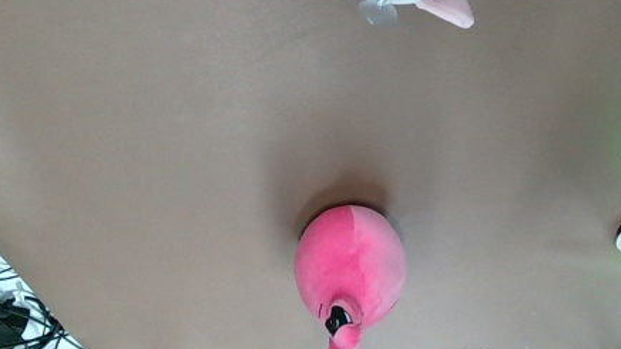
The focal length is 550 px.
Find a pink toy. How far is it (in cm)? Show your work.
Location: (349, 262)
Edge pixels: (306, 307), (405, 270)
Span in pixels = √((405 − 306)² + (307 − 270)²) = 106 px
Physical span ≈ 13.7 cm
Depth = focal length × physical span / span in pixels = 550 × 13.7 / 106 = 71.1 cm
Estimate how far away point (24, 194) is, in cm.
67.6
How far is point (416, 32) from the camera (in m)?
0.559
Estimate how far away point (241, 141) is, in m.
0.650
